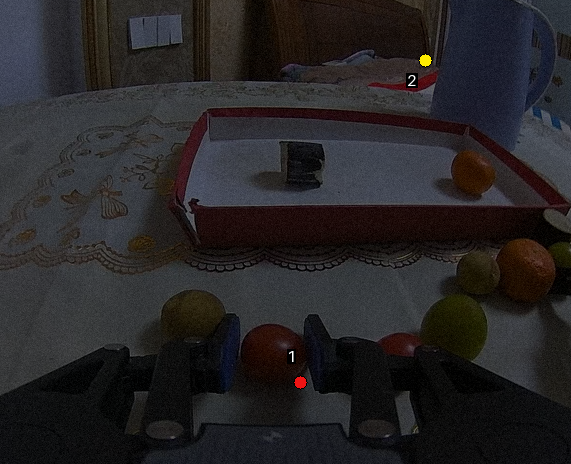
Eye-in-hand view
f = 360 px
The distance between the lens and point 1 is fifteen centimetres.
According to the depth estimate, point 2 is two hundred thirty-four centimetres from the camera.
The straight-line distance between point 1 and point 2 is two hundred seventy-seven centimetres.
